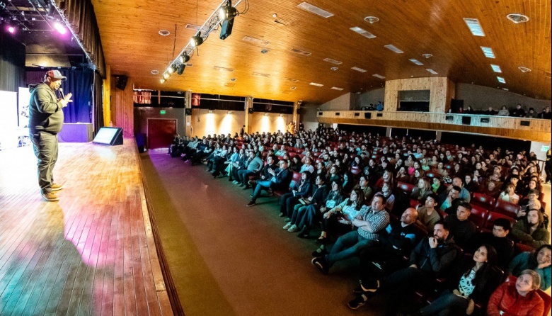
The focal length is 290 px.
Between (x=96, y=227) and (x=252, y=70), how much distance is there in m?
11.9

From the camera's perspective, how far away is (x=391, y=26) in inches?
292

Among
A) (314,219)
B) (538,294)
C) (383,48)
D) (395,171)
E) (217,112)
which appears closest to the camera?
(538,294)

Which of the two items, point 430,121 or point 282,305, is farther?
point 430,121

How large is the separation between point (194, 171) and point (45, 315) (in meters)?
8.94

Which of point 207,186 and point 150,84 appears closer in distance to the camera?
point 207,186

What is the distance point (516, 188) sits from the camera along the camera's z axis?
5.88 metres

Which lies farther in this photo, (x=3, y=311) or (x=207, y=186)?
(x=207, y=186)

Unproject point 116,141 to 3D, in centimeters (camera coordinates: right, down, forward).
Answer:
(-579, -60, 1042)

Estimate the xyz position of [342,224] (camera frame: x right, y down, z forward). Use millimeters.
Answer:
(1044, 1044, 4531)

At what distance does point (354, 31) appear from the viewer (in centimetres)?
834

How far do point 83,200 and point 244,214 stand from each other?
9.51 feet

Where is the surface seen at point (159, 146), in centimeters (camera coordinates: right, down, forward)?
(-719, -72, 1773)

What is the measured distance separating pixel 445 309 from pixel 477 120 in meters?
13.6

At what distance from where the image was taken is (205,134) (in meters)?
19.2

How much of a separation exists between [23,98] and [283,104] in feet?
51.7

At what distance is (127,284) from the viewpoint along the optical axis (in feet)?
7.41

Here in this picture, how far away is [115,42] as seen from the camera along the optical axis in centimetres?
916

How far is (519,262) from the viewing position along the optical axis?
2846 millimetres

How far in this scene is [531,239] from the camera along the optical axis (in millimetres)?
3365

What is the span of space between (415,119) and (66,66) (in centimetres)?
1661

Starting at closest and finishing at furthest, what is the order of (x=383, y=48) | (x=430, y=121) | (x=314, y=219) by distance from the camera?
(x=314, y=219) → (x=383, y=48) → (x=430, y=121)

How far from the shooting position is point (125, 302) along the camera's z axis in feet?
6.72
